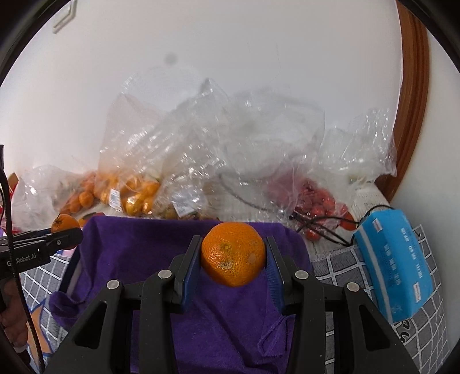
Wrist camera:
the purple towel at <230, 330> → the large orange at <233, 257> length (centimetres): 12.9
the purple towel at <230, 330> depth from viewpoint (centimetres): 15.5
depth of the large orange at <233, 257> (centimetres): 9.4
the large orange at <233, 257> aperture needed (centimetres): 3.8
